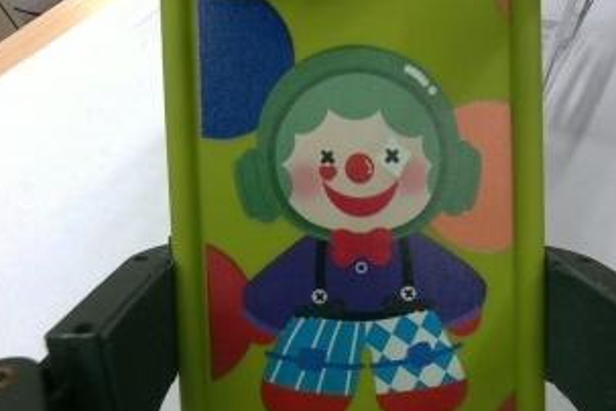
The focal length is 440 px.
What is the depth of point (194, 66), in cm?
7.9
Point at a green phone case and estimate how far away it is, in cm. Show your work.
Location: (356, 239)
Opposite edges: (173, 238), (541, 238)
Size in the image = 541 - 173 = 368 px
True size: about 6.8 cm
Distance from the camera = focal length * true size / size in the image = 440 * 6.8 / 368 = 8.1 cm
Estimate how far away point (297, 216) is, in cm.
8.1
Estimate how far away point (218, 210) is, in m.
0.080
